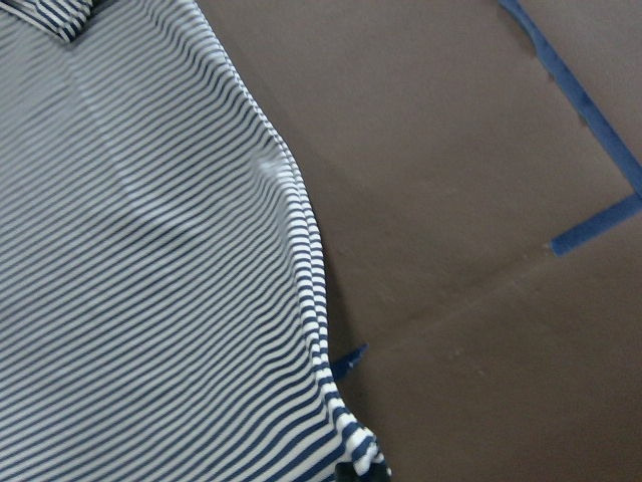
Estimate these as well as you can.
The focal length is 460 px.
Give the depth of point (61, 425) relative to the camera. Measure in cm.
Approx. 27.3 cm

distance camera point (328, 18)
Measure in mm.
Approx. 310 mm

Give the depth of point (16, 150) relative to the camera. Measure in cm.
Approx. 33.3 cm

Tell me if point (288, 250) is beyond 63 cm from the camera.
No

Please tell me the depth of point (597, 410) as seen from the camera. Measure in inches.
Approx. 9.5 in

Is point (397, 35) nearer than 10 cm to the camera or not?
No

